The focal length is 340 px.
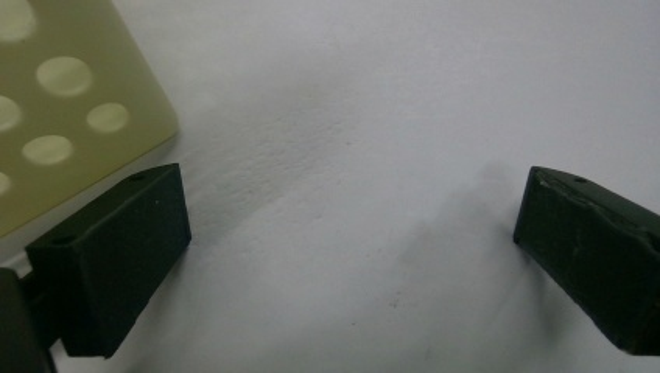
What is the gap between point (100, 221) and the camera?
6.0 cm

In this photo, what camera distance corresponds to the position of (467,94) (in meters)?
0.124

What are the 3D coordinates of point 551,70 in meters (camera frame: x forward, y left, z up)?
(0.131, -0.086, 0.045)

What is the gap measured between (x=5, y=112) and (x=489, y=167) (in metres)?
0.131

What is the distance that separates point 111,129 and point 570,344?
140mm

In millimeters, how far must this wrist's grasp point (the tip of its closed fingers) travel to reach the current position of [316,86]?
43

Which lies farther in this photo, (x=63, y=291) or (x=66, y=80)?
(x=66, y=80)

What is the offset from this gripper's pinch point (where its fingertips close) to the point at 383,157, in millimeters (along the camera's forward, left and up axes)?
(0, -8, 12)

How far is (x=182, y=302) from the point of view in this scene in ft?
0.304

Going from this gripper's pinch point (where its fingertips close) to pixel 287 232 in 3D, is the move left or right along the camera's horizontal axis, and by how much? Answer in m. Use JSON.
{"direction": "left", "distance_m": 0.023}

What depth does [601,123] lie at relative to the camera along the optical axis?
12.1 cm

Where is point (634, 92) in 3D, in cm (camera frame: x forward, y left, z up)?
(12.7, -11.5, 3.6)

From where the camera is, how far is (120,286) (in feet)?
0.210

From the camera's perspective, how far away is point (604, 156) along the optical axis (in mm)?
115

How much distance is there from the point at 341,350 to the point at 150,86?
90 mm

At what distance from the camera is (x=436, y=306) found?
93 mm

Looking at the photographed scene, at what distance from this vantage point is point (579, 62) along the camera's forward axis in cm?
13.3

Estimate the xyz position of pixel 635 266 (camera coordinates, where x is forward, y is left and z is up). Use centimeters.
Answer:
(5.6, -5.1, -1.3)

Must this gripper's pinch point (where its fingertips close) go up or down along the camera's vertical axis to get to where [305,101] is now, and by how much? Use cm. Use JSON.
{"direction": "up", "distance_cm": 3.2}

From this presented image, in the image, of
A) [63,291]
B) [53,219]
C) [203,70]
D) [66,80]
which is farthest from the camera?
[203,70]

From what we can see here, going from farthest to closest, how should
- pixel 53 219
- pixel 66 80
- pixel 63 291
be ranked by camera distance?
pixel 53 219 → pixel 66 80 → pixel 63 291

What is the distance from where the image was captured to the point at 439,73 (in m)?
0.128

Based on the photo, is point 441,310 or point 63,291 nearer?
point 63,291

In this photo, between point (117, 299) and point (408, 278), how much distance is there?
2.76 inches

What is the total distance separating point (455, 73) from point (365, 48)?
0.036 meters
